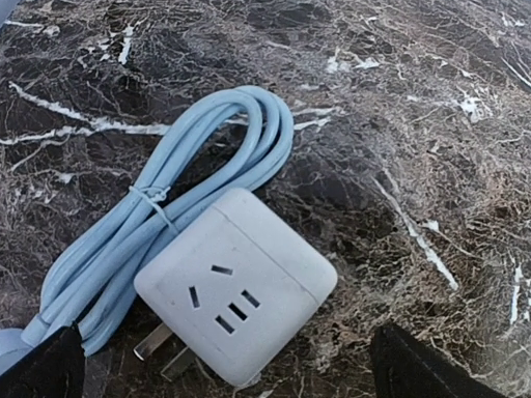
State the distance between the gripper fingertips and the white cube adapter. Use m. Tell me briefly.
About 0.029 m.

